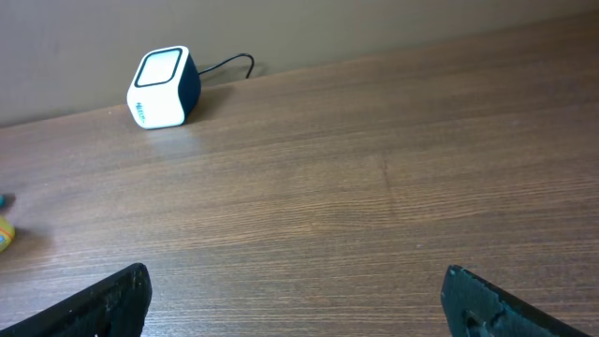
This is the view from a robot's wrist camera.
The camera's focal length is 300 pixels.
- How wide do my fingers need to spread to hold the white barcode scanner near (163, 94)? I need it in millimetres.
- Just about 112 mm.
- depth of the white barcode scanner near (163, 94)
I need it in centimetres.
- The depth is 45.2 cm.
